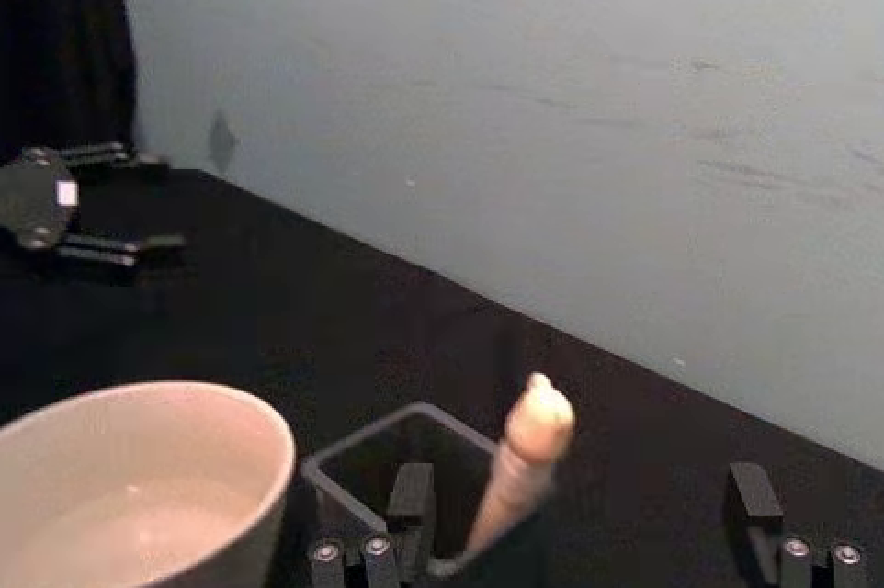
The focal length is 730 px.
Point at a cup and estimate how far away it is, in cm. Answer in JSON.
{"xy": [241, 535], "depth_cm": 26.2}
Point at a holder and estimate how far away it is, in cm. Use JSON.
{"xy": [359, 467], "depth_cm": 23.5}
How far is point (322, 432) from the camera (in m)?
0.431
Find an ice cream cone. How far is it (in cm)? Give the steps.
Location: (519, 460)
Endpoints: (493, 459), (553, 479)
Size in pixels = √((553 - 493)² + (479 - 459)²) = 63 px
True size ≈ 1.8 cm
Distance = focal length · true size / size in pixels = 730 · 1.8 / 63 = 20.9 cm
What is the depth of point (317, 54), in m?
0.691
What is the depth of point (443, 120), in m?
0.607
